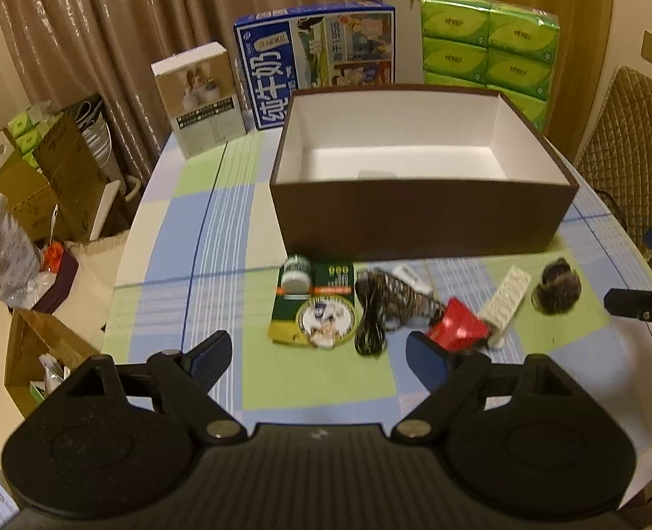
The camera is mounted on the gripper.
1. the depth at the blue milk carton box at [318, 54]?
48.4 centimeters
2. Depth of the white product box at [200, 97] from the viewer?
48.4 centimeters
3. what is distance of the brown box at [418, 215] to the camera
32.1 centimeters
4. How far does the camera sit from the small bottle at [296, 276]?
34.5 centimeters
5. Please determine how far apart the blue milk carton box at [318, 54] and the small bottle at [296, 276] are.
40.5 centimeters
